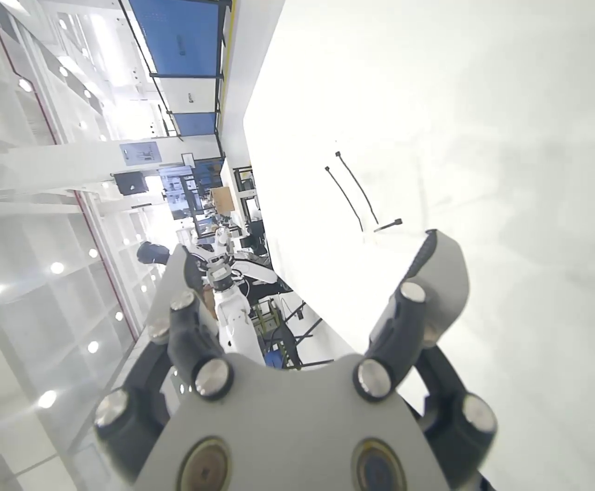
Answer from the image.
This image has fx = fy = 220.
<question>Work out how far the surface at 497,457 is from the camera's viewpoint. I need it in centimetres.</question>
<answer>Roughly 18.6 centimetres.</answer>
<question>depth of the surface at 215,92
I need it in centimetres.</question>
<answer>Roughly 360.9 centimetres.</answer>
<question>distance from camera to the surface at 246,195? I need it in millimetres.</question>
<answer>Roughly 1788 millimetres.</answer>
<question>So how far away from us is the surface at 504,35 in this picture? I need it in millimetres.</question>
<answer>Roughly 123 millimetres.</answer>
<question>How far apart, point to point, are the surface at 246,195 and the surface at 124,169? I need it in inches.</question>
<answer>Roughly 169.7 inches.</answer>
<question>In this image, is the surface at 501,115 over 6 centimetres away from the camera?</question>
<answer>Yes.</answer>
